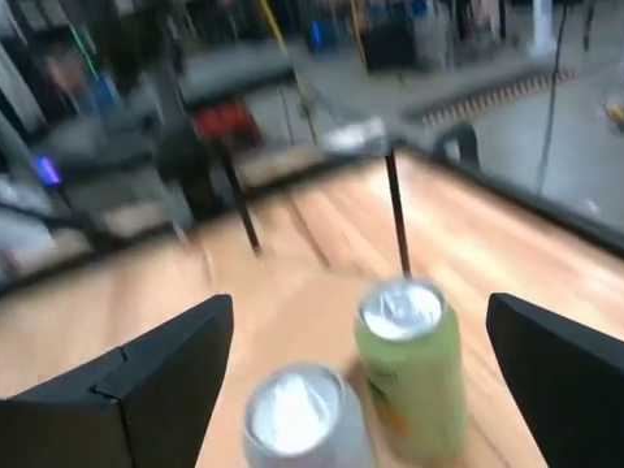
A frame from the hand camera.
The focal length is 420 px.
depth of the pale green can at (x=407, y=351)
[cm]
23.6

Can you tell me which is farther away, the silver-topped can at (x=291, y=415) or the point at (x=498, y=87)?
point at (x=498, y=87)

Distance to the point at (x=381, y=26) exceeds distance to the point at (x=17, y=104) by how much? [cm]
61.8

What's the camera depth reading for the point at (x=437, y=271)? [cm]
45.7

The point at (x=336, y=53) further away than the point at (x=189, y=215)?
Yes.

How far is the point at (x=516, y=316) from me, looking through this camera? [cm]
9.0

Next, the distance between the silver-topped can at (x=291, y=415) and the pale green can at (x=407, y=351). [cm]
7.4

